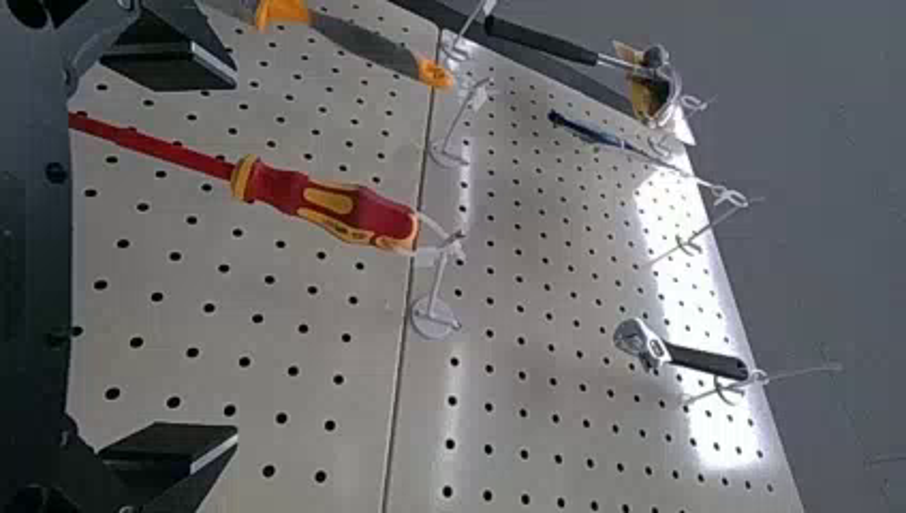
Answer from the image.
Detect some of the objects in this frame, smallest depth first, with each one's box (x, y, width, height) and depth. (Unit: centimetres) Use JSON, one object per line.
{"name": "orange handled tool", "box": [68, 113, 351, 139], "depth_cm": 24.8}
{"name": "white perforated pegboard", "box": [68, 0, 370, 511], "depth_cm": 28.5}
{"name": "white plastic hook", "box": [408, 214, 58, 126], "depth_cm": 35.0}
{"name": "white perforated pegboard", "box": [389, 47, 412, 466], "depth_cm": 35.3}
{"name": "white plastic hook", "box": [429, 77, 62, 92], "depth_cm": 37.8}
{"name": "white plastic hook", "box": [684, 363, 160, 43], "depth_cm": 45.8}

